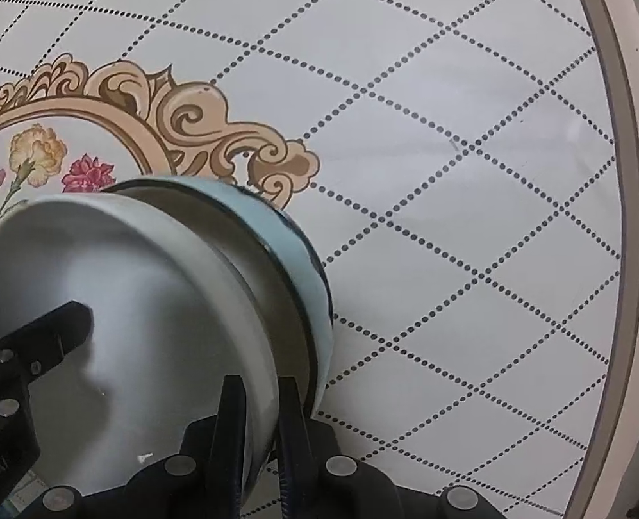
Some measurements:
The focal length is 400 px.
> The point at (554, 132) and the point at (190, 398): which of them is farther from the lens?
point at (554, 132)
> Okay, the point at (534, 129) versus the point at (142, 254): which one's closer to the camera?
point at (142, 254)
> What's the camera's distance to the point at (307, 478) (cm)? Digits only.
7.2
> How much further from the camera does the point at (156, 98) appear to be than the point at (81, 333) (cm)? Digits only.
6.0
